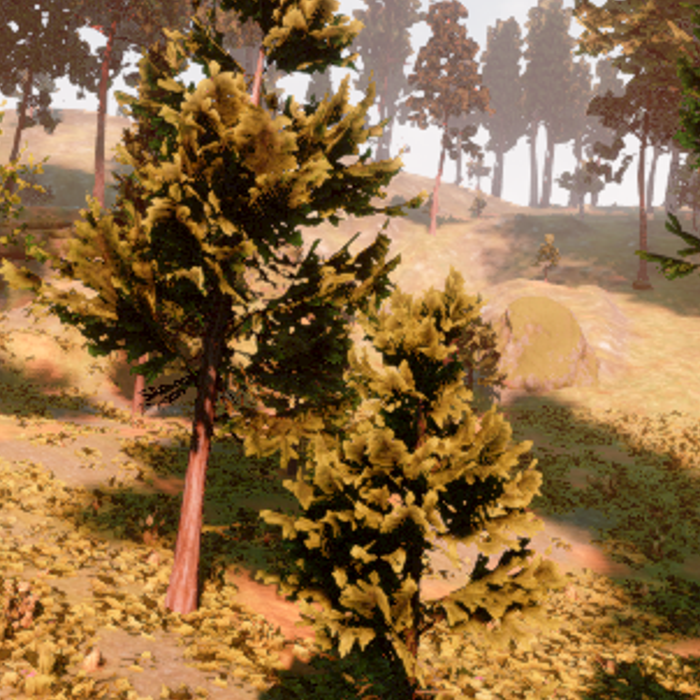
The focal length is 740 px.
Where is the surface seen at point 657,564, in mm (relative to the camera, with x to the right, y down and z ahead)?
(8961, 6143, 24276)

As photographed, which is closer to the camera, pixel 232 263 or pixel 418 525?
pixel 418 525

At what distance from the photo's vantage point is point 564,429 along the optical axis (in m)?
36.2

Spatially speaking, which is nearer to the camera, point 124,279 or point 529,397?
point 124,279

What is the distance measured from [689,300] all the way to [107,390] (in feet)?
143

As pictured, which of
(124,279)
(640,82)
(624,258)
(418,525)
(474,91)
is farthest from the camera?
(474,91)

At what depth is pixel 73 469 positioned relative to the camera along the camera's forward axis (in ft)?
67.2

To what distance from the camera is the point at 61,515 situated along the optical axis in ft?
59.1

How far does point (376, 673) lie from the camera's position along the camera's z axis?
13687mm

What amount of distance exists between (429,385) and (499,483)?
1284 millimetres

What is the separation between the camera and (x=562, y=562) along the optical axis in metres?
23.4

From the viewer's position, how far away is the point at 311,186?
44.0 ft

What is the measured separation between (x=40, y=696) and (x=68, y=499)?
26.7ft

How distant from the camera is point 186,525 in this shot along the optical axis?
48.9ft

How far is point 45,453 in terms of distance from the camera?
20.7m

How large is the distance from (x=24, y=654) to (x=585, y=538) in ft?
58.7

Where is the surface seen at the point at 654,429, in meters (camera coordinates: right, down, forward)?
(13.25, 3.21, 35.28)

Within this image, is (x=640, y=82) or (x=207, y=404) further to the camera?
(x=640, y=82)

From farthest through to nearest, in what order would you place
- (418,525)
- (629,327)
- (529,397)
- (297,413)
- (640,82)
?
(640,82)
(629,327)
(529,397)
(297,413)
(418,525)

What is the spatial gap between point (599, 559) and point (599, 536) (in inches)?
57.0

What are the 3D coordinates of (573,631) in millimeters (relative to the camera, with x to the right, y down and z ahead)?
(5032, 6343, 18882)

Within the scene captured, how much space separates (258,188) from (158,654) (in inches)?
322

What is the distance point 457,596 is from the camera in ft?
27.9
